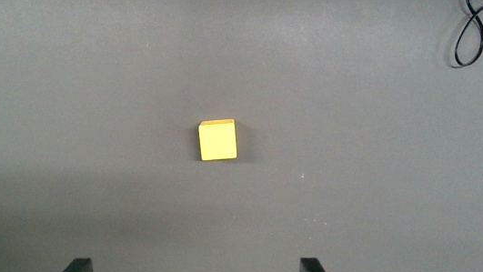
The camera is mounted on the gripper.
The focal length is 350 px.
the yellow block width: 1.9 inches
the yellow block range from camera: 19.5 inches
